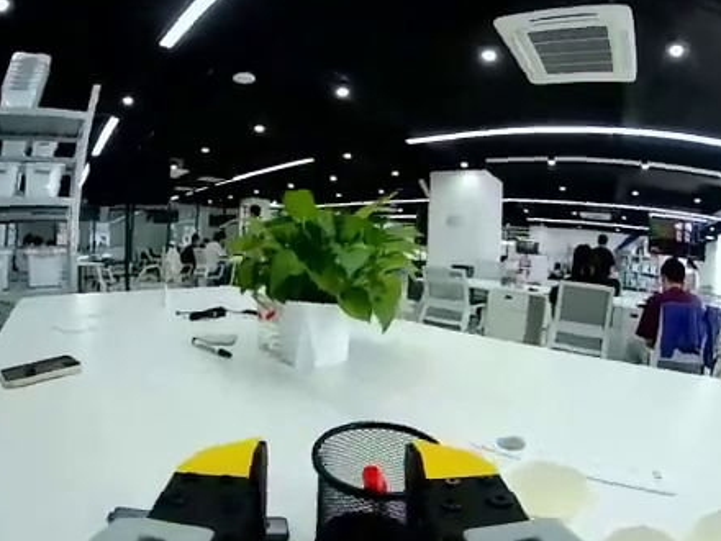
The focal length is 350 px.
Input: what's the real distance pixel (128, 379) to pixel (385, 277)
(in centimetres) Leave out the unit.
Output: 49.2
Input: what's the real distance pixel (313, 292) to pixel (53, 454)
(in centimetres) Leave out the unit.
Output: 49.0
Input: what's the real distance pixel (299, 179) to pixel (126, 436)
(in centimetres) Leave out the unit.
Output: 543.8
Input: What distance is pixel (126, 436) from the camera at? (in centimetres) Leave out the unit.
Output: 29.7
